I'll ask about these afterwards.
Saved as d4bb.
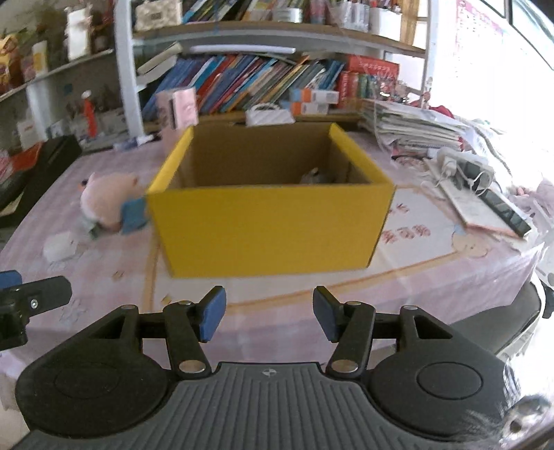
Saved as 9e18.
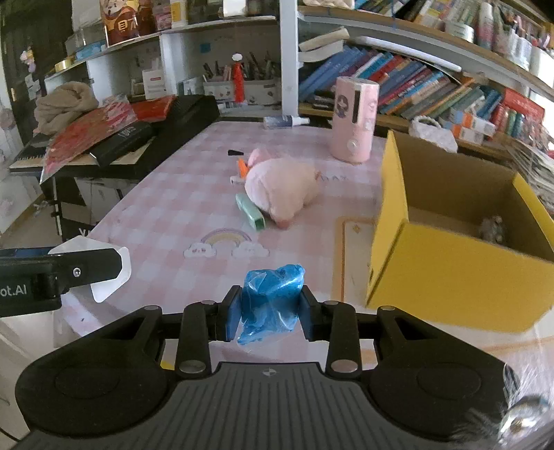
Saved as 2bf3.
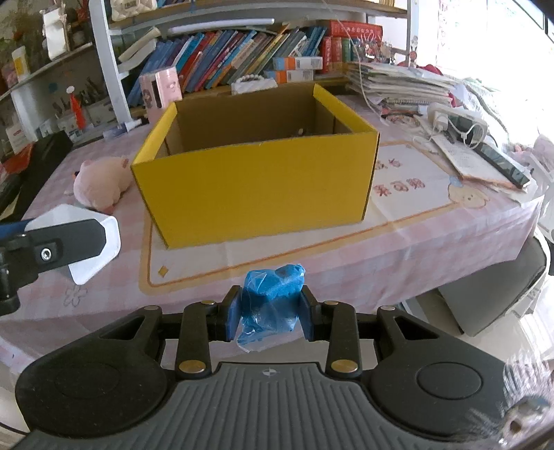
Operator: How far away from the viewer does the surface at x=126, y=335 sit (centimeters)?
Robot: around 7.2cm
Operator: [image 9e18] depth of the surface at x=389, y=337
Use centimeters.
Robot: around 6.8cm
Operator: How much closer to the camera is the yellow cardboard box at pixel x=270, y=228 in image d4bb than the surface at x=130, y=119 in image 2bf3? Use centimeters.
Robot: 36.7cm
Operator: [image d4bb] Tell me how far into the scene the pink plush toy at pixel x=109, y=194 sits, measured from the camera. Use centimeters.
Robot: around 33.2cm
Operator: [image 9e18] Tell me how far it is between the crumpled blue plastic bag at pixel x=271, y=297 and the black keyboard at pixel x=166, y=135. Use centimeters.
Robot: around 54.7cm
